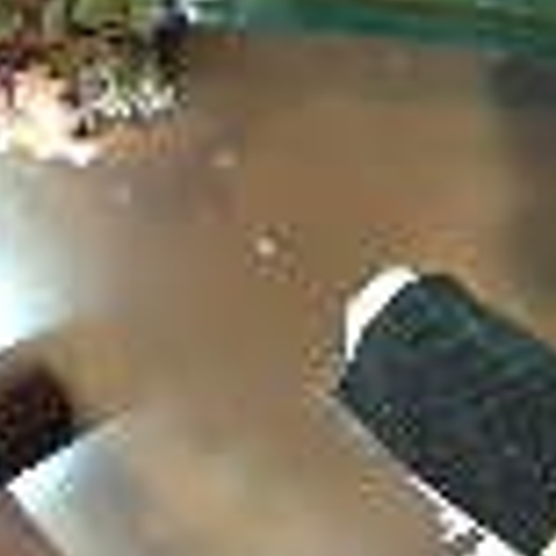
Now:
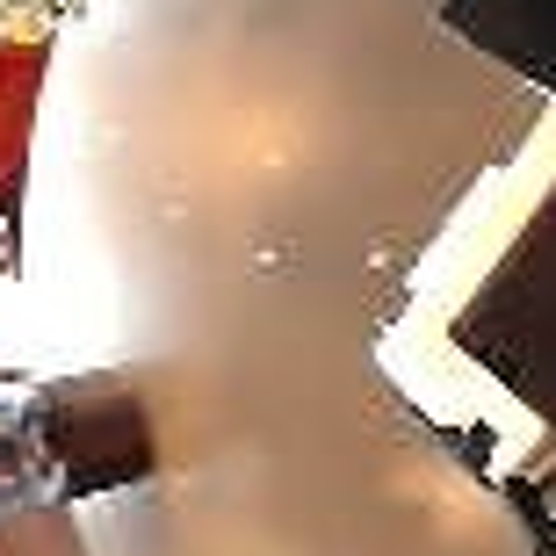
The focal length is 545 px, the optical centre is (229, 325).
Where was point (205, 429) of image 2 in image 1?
[118, 372]
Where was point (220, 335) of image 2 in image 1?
[106, 281]
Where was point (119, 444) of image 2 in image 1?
[36, 414]
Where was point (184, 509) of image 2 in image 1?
[123, 458]
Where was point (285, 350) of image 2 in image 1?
[169, 277]
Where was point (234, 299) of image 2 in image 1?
[110, 242]
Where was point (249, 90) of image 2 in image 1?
hidden
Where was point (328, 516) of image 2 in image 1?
[252, 424]
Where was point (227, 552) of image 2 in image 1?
[172, 488]
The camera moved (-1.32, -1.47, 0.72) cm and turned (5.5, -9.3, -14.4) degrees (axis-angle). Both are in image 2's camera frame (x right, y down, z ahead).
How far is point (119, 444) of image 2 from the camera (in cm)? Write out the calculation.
Match in image 1: (36, 414)
Lens distortion: too large to triangulate
Depth by eye ~ 48.5 cm
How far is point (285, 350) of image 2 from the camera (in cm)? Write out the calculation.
Match in image 1: (169, 277)
Lens distortion: small
Without the rotation = (169, 277) rotated by (-5.5, 9.3, 14.4) degrees = (264, 327)
Parallax in y = 327 - 350 = -23 px
Pixels from centre = 327 - 325 = 2 px
Depth = (focal length * move down - pixels from centre * move ahead) / parallax = (545 * (-1.47) - 2 * 0.72) / (-23) = (-801.15 - 1.44) / (-23) = -802.59 / (-23) = 34.9 cm
